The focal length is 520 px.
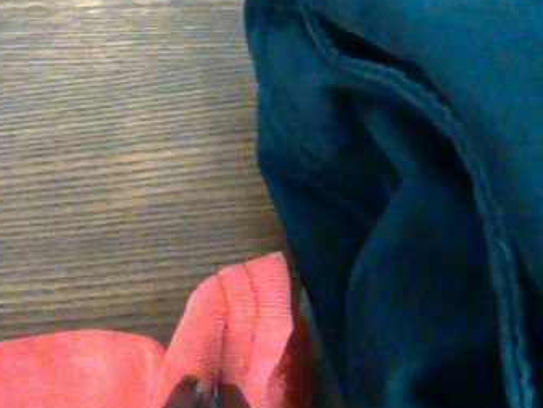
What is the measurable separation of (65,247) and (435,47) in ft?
0.327

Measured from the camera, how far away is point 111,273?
12.9 centimetres

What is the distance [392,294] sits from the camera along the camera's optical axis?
0.257ft

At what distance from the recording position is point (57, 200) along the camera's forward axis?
0.132m

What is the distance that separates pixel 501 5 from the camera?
6.9cm

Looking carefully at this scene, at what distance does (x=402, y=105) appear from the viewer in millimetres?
79

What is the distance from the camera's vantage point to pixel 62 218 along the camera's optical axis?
0.429ft

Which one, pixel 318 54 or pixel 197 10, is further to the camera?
pixel 197 10

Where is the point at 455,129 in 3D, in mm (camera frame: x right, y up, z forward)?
(22, 9, 67)

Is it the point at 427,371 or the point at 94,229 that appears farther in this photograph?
the point at 94,229

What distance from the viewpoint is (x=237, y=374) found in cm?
9.9

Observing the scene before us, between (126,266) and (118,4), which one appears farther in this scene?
(118,4)

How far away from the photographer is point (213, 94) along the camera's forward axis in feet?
0.483

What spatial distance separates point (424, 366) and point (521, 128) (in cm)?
3.3

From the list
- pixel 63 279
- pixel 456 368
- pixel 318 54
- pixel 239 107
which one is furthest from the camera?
pixel 239 107

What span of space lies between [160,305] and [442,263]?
0.077 meters

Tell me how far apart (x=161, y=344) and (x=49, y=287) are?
32 mm

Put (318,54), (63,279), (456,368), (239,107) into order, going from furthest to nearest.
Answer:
(239,107), (63,279), (318,54), (456,368)

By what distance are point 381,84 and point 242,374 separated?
2.26 inches

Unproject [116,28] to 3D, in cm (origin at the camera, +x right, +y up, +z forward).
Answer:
(-4.5, 5.1, 14.9)

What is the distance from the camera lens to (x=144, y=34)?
0.489ft

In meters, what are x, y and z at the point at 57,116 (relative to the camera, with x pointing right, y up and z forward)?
(-0.059, 0.024, 0.138)

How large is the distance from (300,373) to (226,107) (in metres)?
0.076
